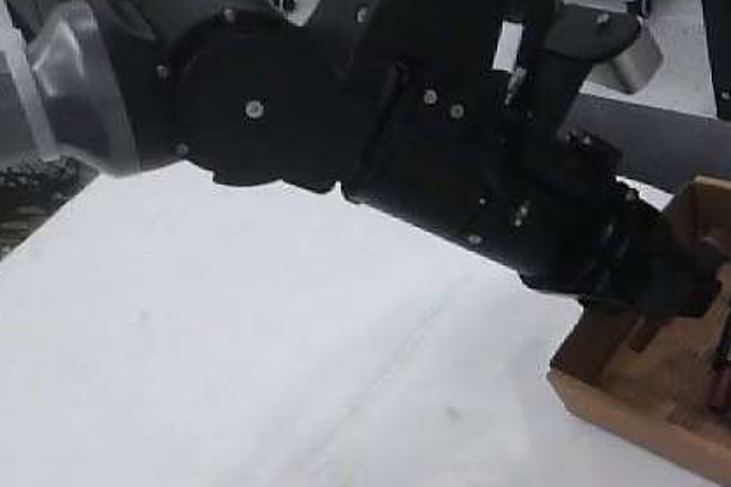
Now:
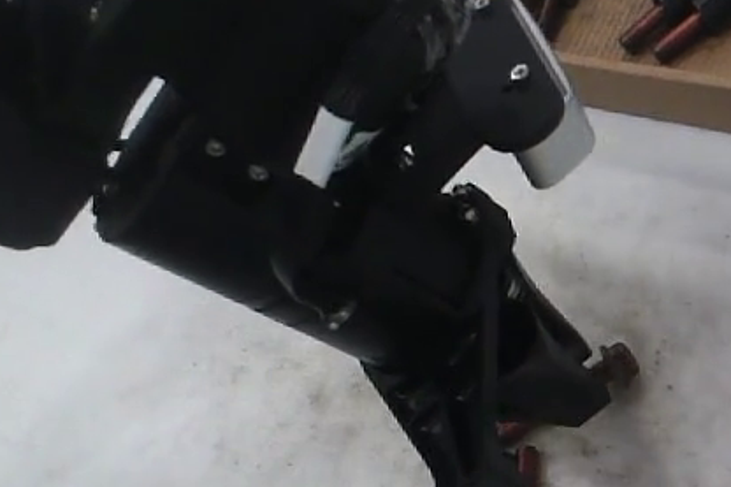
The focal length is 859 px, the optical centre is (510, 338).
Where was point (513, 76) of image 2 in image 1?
moved
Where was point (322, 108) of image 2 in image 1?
moved
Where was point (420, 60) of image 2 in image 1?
moved
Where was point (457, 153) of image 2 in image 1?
moved
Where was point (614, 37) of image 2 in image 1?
[692, 394]
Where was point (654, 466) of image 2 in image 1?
out of view
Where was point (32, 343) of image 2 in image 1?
out of view
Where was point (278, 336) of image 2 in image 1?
out of view
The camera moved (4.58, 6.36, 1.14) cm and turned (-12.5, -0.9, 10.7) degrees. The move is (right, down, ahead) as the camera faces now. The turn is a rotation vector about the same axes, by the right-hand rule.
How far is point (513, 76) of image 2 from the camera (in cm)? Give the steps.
Match in image 1: it moved, so can't triangulate
Depth ≈ 23.8 cm
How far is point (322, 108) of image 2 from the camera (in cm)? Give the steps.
Match in image 1: it moved, so can't triangulate
Depth ≈ 21.9 cm
